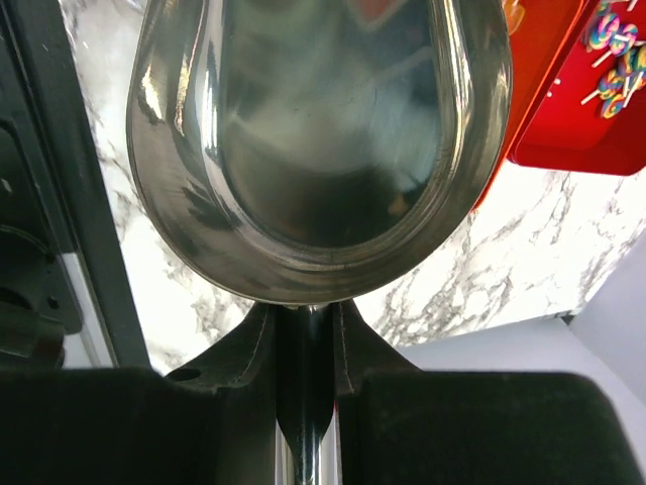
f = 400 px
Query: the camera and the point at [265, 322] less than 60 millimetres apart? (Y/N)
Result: N.
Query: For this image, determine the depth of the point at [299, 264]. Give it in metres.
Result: Approximately 0.126 metres.
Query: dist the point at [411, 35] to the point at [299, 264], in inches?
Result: 3.4 inches or so.
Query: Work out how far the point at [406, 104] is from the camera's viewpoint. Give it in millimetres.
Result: 139 millimetres, roughly.
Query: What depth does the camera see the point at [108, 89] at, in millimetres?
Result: I'd estimate 250 millimetres.
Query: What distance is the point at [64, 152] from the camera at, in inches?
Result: About 11.0 inches.
